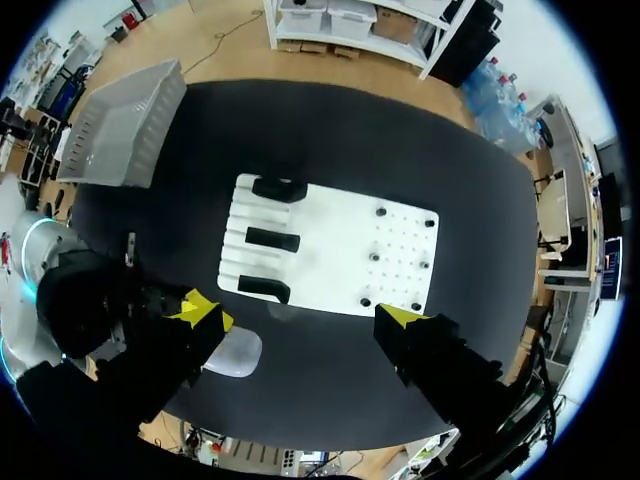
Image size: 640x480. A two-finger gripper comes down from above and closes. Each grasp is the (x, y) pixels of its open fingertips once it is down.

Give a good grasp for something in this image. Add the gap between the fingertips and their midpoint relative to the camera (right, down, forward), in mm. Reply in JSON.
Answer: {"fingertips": [[264, 299], [269, 269]], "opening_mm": 41, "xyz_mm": [-51, 65, 259]}

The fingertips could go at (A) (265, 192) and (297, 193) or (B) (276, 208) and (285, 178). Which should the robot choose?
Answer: B

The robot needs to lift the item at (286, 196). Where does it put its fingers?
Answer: [[276, 210], [284, 175]]

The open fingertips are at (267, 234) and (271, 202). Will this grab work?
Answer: No

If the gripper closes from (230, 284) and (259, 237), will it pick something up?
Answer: No

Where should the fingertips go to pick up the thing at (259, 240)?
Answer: [[271, 255], [277, 223]]

